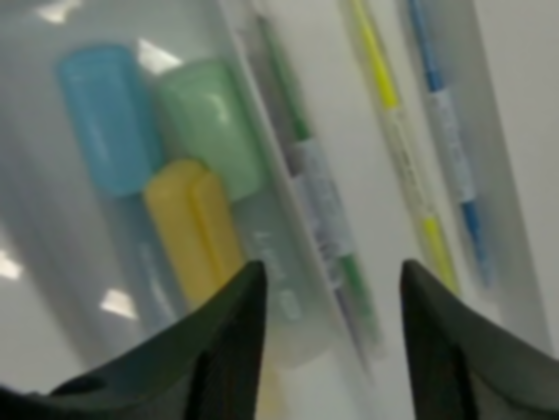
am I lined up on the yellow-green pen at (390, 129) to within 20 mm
no

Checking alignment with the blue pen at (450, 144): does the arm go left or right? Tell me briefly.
Right for the blue pen at (450, 144).

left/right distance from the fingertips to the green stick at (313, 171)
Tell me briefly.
Roughly 8 mm left for the green stick at (313, 171).

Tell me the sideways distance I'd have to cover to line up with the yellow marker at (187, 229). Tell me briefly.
About 46 mm left.

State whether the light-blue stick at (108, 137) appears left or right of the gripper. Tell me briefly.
Going by the photo, left.

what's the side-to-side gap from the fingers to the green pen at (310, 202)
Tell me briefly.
Should be 9 mm left.

